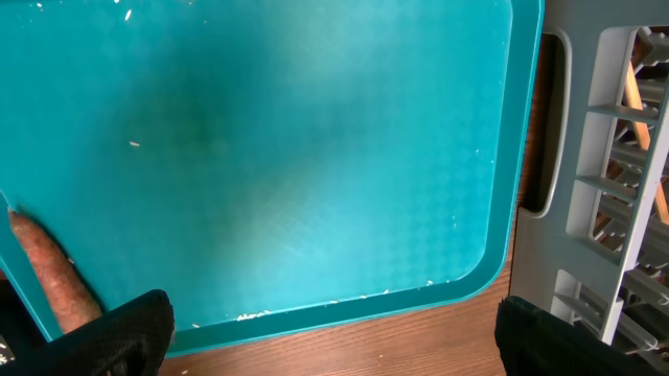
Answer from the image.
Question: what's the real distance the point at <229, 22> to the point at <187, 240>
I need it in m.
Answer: 0.170 m.

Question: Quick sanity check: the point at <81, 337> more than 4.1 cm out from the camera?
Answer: Yes.

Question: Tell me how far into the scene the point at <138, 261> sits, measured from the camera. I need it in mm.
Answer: 278 mm.

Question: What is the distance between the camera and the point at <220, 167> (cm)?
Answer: 25.8 cm.

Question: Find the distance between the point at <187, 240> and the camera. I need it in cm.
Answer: 27.8 cm.

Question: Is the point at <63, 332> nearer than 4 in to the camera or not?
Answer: No.

